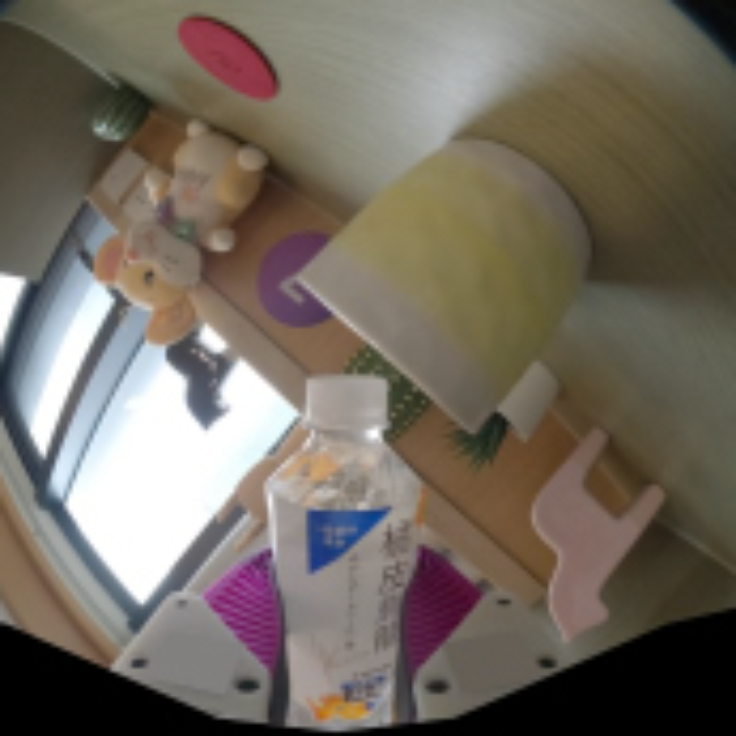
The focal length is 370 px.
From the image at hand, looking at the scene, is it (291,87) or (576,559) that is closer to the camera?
(291,87)

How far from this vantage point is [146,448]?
45.97 inches

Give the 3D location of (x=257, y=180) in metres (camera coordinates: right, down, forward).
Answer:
(-0.120, -0.214, 0.370)

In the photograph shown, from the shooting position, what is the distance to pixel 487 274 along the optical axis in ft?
0.34

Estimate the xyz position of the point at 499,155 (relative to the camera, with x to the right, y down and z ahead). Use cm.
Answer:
(4.6, -7.3, 10.7)

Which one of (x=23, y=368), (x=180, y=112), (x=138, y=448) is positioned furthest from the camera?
(x=23, y=368)

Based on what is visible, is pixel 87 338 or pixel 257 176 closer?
pixel 257 176

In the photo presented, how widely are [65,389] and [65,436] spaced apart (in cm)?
23.2

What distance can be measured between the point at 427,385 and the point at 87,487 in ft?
5.76

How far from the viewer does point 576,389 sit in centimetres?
27.1

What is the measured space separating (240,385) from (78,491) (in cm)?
105.3

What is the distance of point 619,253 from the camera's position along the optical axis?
0.11m

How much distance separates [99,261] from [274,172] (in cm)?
26.0

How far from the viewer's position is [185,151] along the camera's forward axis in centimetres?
34.4

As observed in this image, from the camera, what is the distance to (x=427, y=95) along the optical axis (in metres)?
0.11

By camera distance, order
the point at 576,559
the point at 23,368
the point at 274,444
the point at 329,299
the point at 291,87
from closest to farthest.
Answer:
the point at 329,299 → the point at 291,87 → the point at 576,559 → the point at 274,444 → the point at 23,368

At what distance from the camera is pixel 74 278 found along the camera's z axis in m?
1.23

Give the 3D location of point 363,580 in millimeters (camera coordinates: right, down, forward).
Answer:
(0, 64, 100)

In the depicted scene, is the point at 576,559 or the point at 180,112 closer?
the point at 576,559

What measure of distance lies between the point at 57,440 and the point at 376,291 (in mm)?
1644

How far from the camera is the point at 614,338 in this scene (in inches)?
6.17

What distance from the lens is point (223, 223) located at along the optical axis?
1.258ft

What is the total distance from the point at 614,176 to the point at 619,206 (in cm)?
1.2
